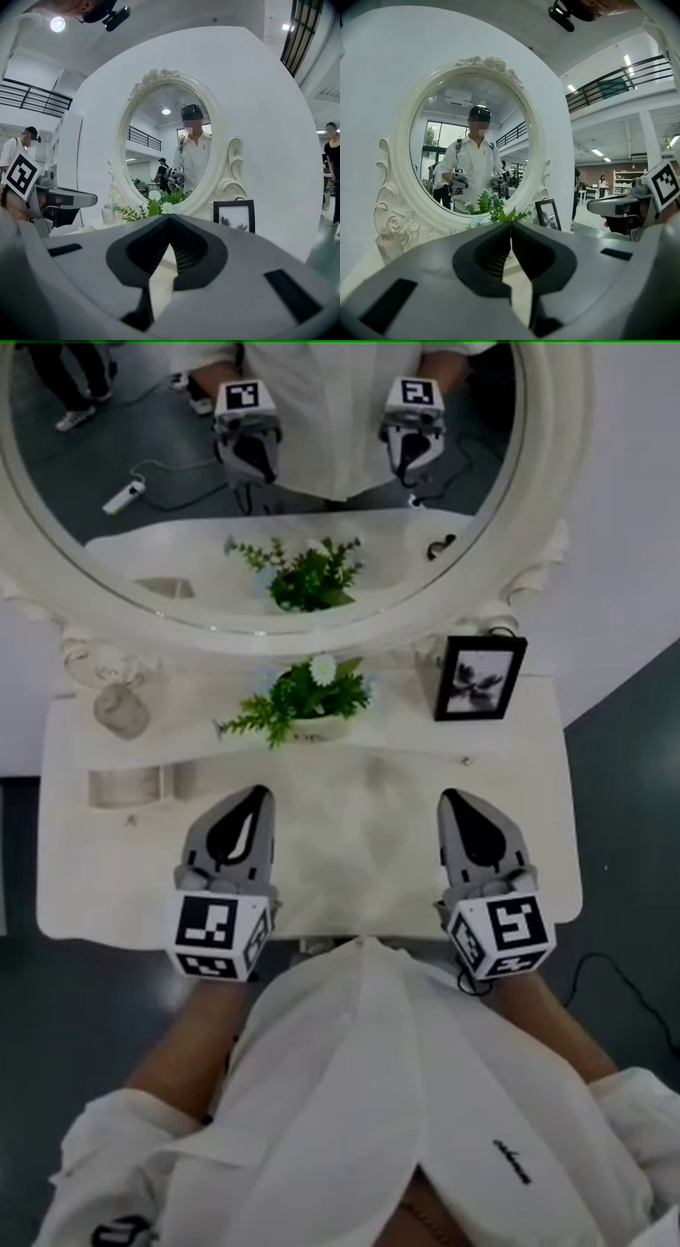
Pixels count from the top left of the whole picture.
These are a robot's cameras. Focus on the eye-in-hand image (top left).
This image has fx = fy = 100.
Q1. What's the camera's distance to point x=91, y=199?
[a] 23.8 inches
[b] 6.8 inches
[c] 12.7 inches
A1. [b]

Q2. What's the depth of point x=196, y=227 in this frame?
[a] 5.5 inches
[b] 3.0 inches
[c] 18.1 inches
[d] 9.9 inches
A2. [b]

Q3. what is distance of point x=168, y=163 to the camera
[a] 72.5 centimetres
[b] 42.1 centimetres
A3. [b]

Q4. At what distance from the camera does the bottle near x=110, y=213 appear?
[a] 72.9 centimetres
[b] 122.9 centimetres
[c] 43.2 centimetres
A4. [c]

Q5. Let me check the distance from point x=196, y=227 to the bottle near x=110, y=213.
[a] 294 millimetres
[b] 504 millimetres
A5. [b]

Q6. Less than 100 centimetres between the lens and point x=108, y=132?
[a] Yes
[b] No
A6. [a]

